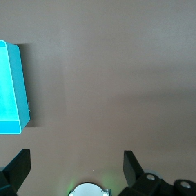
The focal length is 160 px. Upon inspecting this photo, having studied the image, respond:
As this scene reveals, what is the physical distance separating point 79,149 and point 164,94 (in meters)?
0.415

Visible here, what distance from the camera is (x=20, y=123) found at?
1.814ft

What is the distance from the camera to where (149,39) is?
1.871 feet

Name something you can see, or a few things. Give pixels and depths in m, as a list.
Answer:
- bin [20,85]: 0.575 m

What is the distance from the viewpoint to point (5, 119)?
64.7 centimetres

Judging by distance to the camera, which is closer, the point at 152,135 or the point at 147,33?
the point at 147,33

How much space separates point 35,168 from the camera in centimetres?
70.7

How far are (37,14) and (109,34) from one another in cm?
26.3

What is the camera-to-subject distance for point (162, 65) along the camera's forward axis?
0.593 m

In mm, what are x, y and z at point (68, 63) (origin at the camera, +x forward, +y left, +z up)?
(589, 111, 131)

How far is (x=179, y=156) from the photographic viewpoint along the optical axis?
689 mm

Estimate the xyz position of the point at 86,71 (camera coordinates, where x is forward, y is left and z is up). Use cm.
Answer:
(59.7, 4.3, 10.1)

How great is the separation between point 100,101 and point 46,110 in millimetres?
225

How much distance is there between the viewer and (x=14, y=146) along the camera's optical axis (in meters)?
0.678

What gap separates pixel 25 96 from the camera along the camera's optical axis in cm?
61.1

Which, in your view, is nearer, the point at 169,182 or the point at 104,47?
the point at 104,47

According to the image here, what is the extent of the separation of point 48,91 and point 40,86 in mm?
37

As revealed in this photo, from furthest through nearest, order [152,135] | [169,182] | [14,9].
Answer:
[169,182], [152,135], [14,9]
